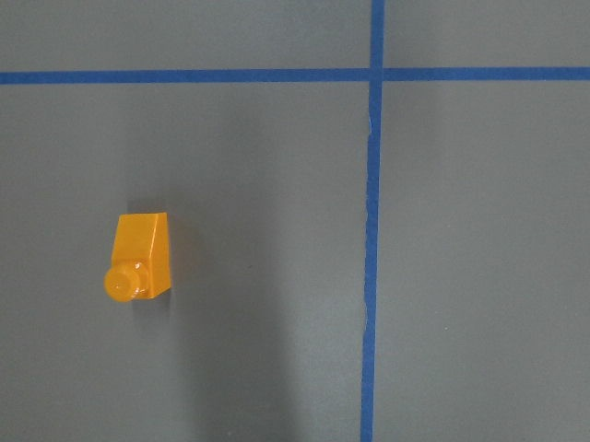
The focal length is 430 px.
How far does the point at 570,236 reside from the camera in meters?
0.330

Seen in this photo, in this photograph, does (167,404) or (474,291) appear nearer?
(474,291)

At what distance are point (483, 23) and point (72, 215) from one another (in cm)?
35.8

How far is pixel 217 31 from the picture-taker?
0.333 meters

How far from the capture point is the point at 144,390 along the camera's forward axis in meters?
0.360

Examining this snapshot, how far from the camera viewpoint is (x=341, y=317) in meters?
0.346

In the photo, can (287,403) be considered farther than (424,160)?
Yes

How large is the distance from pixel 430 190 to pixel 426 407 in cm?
17.7

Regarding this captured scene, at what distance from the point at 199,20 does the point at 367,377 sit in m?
0.315

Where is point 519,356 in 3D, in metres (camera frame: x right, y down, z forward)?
(0.178, 0.110, 0.340)

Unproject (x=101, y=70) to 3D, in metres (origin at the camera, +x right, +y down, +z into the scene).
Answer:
(-0.155, -0.119, 0.340)

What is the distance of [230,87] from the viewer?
1.101 ft

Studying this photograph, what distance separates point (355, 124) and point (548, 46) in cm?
15.5

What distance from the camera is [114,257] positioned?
1.034 feet

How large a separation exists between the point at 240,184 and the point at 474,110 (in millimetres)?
190

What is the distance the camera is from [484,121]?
0.327 meters

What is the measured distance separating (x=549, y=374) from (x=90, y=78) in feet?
1.436

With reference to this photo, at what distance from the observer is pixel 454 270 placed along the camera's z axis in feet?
1.107

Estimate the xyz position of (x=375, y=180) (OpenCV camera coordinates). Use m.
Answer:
(0.063, -0.030, 0.335)

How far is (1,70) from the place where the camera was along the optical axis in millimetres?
345

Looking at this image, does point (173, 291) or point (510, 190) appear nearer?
point (510, 190)
